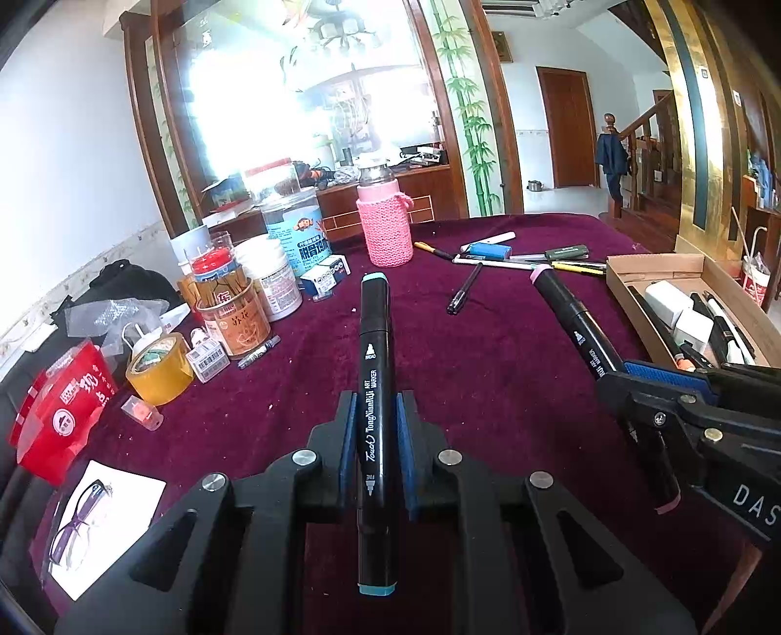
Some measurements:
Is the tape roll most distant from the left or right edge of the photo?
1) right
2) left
1
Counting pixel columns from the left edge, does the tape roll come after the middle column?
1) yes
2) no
2
